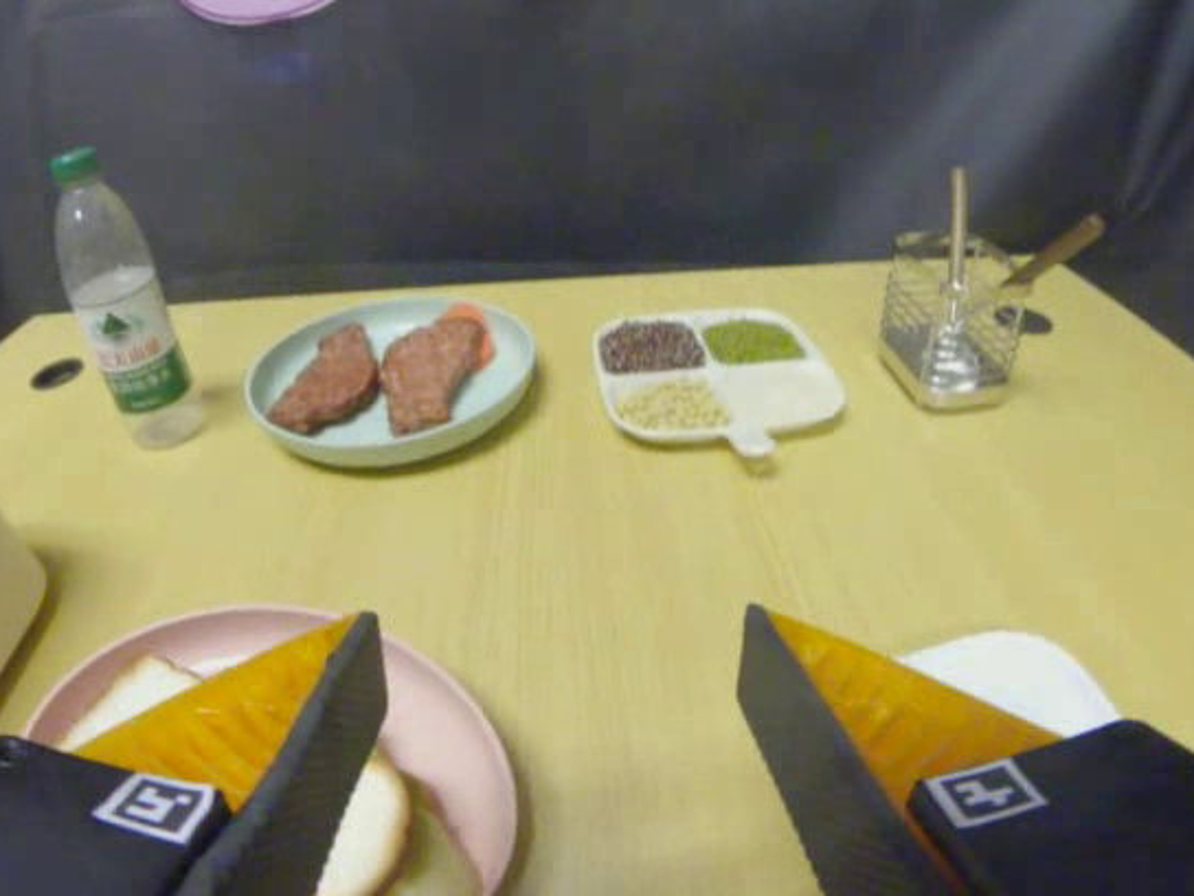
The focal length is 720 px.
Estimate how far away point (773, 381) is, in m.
0.477
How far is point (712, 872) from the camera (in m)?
0.183
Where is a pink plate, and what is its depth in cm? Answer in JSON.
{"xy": [440, 741], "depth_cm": 23.9}
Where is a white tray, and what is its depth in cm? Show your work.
Position in the image: (782, 396)
Opposite edges: (600, 383), (841, 383)
Apparent size = 841 - 600 = 241 px
Real size: about 16.8 cm
Distance from the camera = focal length * real size / apparent size = 720 * 16.8 / 241 = 50.2 cm
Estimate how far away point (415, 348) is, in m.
0.523
